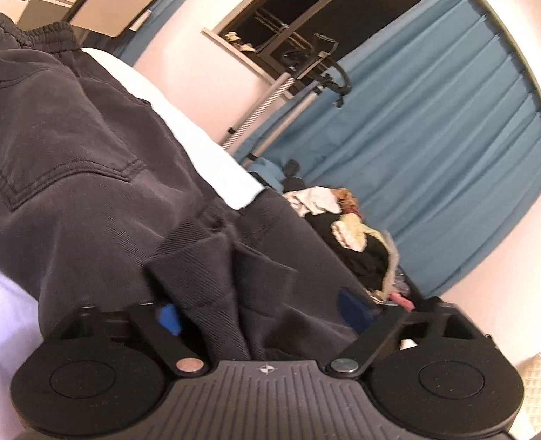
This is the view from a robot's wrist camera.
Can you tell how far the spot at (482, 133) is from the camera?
118cm
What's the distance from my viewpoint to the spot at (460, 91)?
112cm
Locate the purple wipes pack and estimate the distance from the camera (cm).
not in view
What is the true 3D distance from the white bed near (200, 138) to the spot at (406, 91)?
128cm
